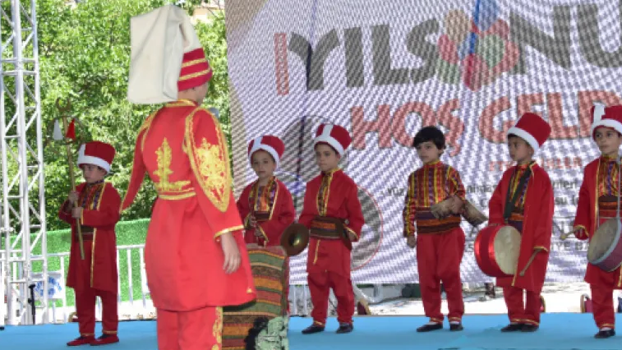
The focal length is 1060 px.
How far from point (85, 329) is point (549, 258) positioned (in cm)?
345

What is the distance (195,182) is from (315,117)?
5143 mm

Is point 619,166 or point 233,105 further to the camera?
point 233,105

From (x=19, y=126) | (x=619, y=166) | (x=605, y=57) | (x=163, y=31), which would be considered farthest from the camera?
(x=19, y=126)

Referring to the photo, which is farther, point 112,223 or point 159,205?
point 112,223

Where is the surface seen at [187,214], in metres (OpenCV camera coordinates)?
(-0.41, 0.13, 3.53)

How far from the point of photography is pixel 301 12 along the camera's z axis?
8735 millimetres

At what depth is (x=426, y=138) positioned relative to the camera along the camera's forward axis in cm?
665

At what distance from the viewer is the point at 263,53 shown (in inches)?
349

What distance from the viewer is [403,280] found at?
8.22 meters

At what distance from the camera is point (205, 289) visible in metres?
3.51

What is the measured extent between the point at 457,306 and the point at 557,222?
5.61 ft

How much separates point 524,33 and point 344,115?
1.58 m

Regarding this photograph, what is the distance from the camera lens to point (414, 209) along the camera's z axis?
6648 mm

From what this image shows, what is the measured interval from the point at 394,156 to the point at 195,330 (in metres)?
4.94

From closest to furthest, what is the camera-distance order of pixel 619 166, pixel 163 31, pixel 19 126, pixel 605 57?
pixel 163 31 → pixel 619 166 → pixel 605 57 → pixel 19 126

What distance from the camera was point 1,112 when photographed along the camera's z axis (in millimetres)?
9246

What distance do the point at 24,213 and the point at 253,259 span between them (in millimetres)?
5565

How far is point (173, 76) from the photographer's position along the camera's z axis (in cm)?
348

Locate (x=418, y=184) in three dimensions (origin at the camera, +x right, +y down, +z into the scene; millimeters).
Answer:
(677, 60, 6643)

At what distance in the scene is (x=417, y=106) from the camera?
8304mm

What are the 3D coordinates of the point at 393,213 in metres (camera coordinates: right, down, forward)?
(0.65, 0.30, 8.30)

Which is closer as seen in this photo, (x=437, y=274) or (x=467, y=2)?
(x=437, y=274)
